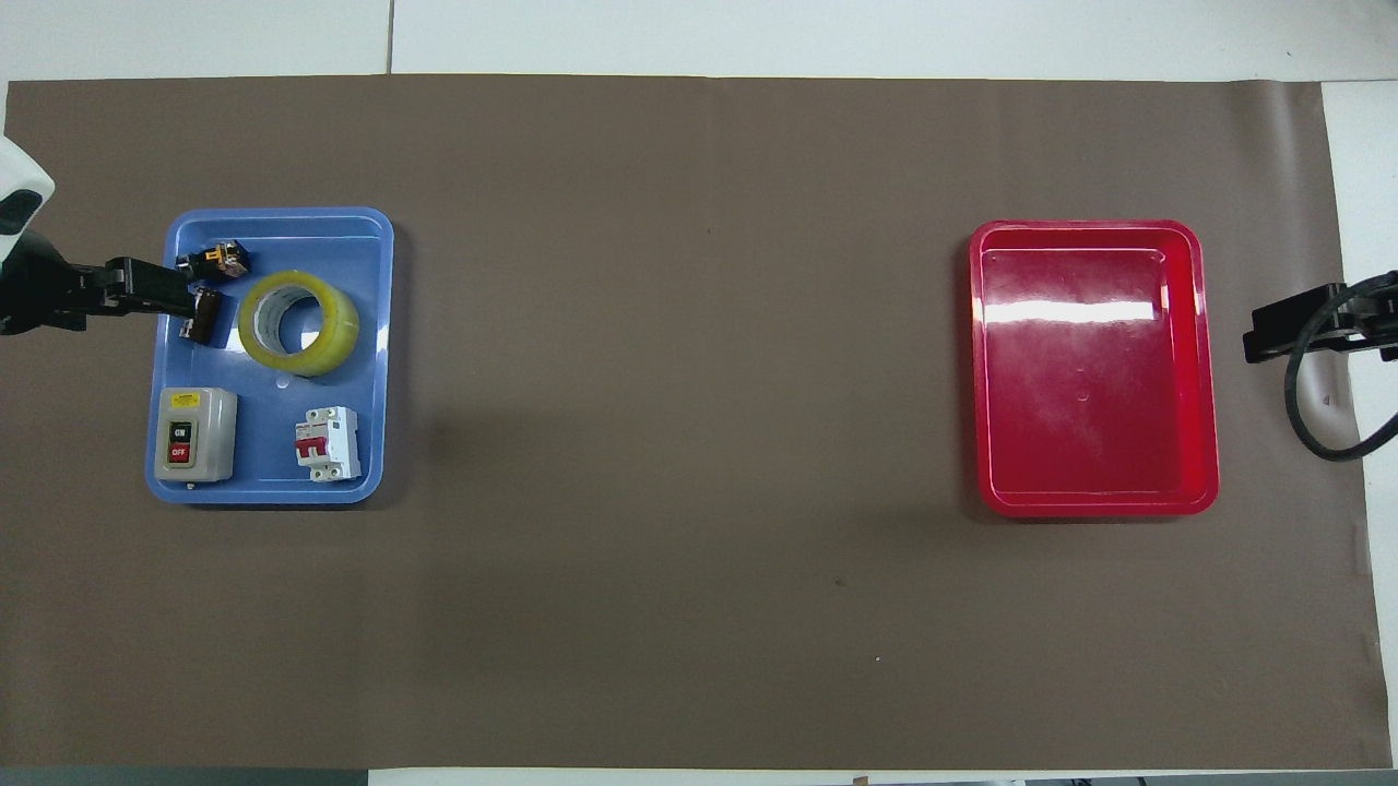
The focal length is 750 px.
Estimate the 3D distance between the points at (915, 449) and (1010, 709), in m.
0.299
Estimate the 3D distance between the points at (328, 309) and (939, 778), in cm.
84.2
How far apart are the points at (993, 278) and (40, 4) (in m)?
1.202
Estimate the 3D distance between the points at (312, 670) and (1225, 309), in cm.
110.7
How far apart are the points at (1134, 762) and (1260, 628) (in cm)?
20.7
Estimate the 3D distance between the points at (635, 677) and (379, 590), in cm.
29.7
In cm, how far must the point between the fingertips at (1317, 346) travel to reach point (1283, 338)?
9.9
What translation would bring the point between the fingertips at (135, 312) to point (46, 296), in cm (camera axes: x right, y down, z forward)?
3.6, 0.3, -12.5
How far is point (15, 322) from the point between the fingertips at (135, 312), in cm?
13.6
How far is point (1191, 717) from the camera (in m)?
0.816
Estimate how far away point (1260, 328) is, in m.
0.461
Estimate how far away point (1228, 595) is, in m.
0.838
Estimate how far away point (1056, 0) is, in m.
0.915
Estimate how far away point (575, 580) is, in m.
0.837
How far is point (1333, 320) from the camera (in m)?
0.414
